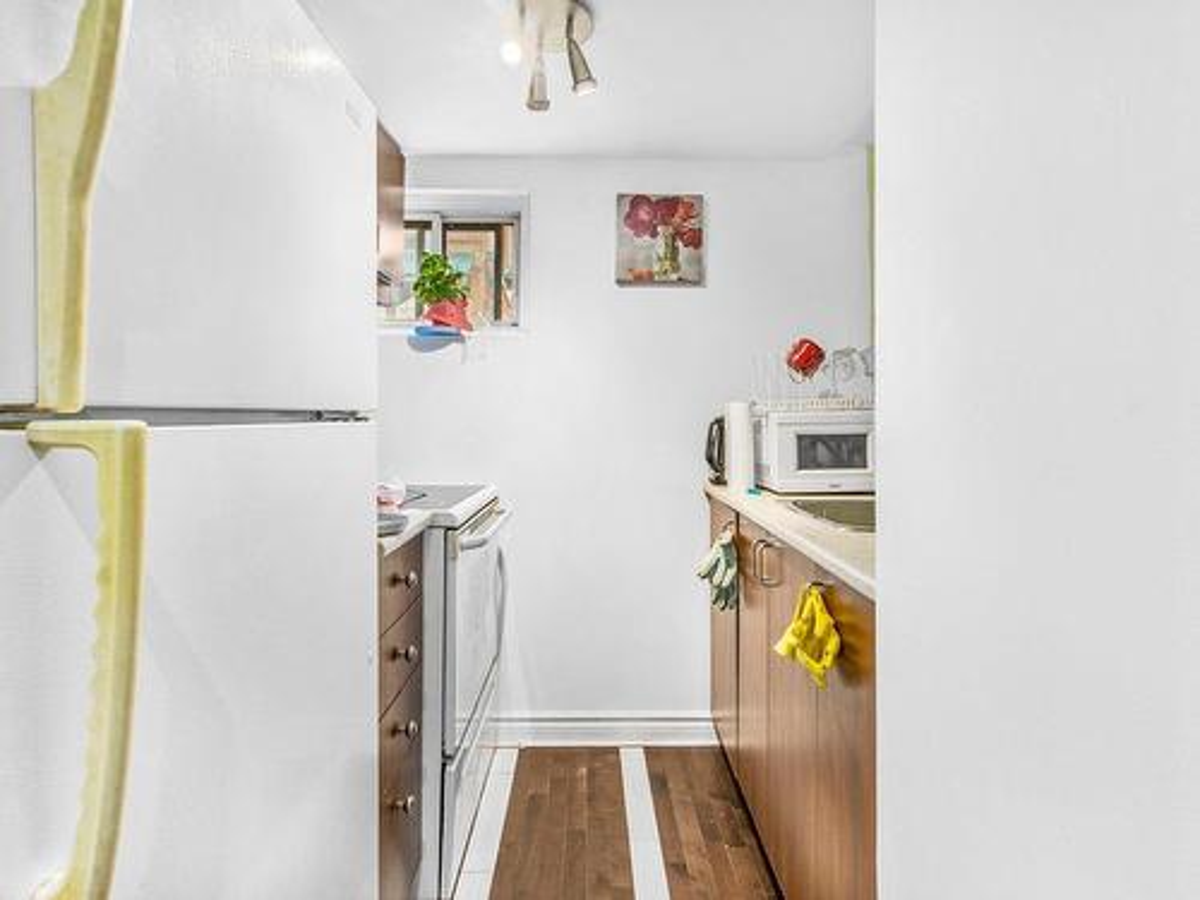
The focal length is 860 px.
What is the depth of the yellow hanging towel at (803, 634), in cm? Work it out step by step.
Opposite edges: (823, 585), (786, 659)
True size ≈ 15.0 cm
Size in pixels = √((823 - 786)² + (659 - 585)²) = 83 px
Depth = focal length · true size / size in pixels = 860 · 15.0 / 83 = 155.4 cm
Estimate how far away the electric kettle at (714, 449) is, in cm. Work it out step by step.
Opposite edges: (714, 417), (714, 483)
True size ≈ 25.1 cm
Size in pixels = 483 - 417 = 66 px
Depth = focal length · true size / size in pixels = 860 · 25.1 / 66 = 327.1 cm
